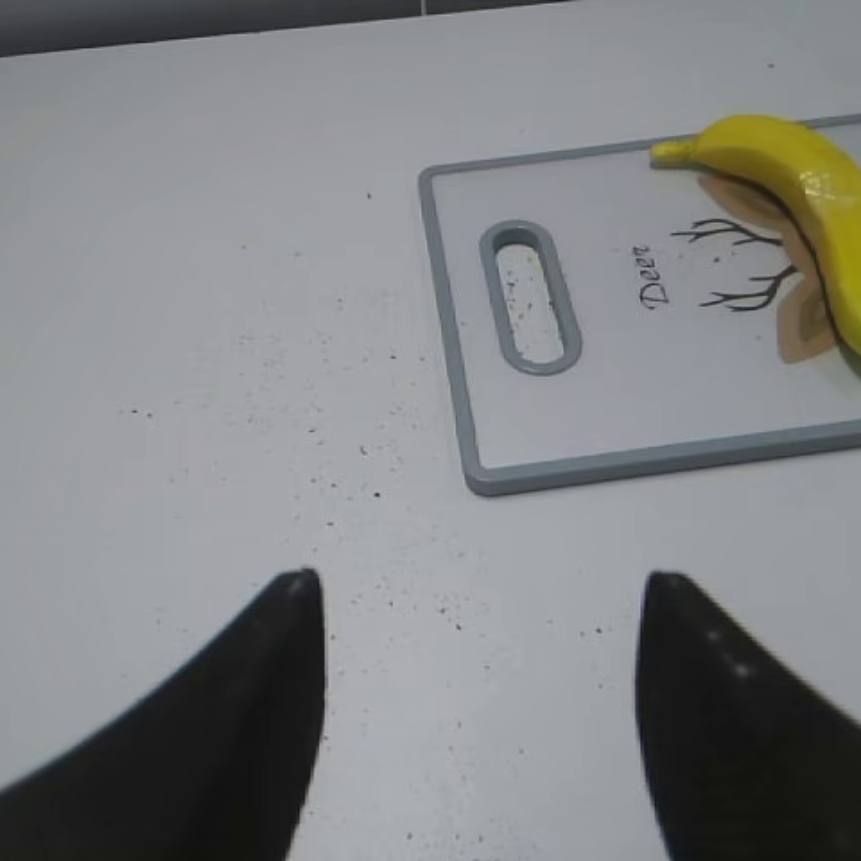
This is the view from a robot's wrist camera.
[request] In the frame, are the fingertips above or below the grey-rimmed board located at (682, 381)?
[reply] Below.
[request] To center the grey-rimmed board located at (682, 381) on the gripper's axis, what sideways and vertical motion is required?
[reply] Right: 9.8 cm; down: 6.3 cm.
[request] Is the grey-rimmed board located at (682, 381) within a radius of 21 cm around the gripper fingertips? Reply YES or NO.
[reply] NO.
